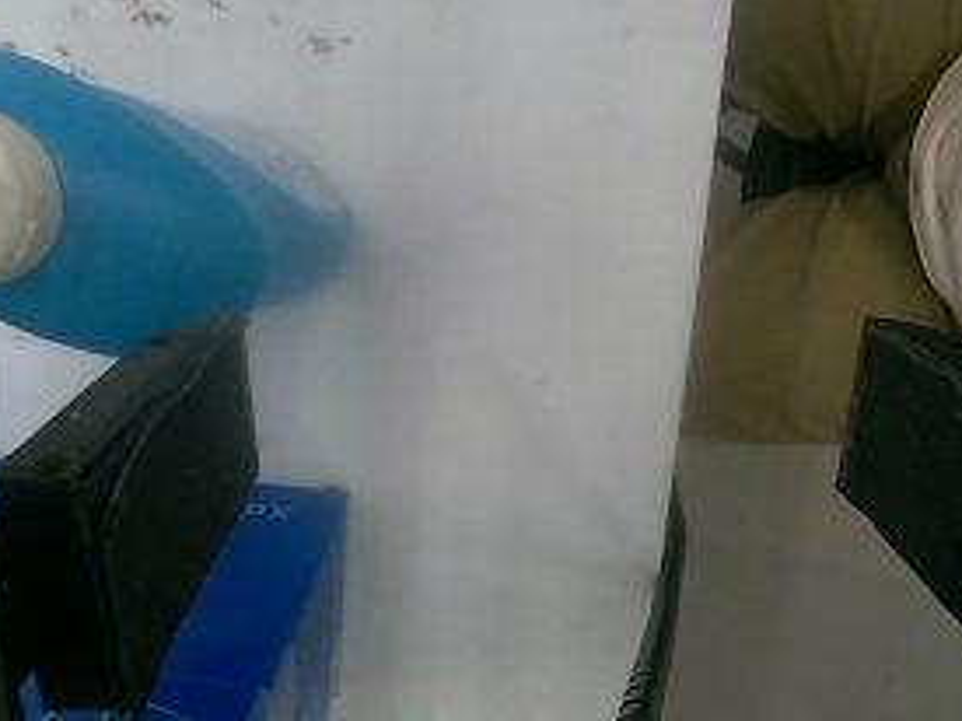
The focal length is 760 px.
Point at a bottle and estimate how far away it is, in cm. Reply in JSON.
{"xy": [12, 187], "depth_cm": 12.6}
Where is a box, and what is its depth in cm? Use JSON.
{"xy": [253, 656], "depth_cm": 21.7}
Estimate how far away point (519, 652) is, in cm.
34.6
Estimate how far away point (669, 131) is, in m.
0.31
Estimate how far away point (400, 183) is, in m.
0.31
